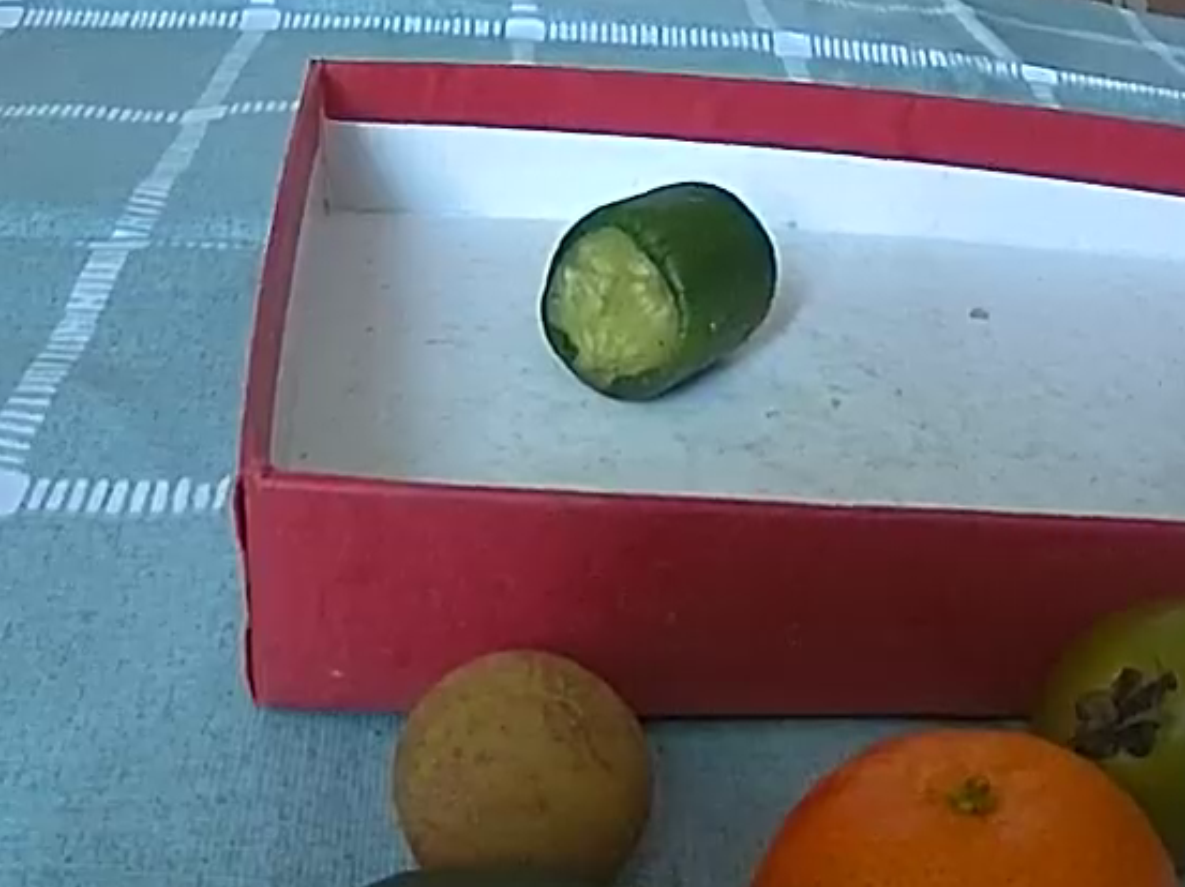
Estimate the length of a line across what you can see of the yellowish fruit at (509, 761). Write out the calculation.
Actual size ~ 2.7 cm
Opposite edges: (396, 753), (650, 771)
Apparent size = sqrt((650 - 396)**2 + (771 - 753)**2) = 255 px
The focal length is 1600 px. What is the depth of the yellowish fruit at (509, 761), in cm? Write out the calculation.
Distance from the camera = focal length * actual size / apparent size = 1600 * 2.7 / 255 = 16.9 cm
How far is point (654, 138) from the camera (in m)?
0.342
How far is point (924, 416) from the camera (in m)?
0.280
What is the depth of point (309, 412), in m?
0.259
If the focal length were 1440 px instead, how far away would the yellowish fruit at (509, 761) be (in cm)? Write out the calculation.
Distance from the camera = focal length * actual size / apparent size = 1440 * 2.7 / 255 = 15.2 cm
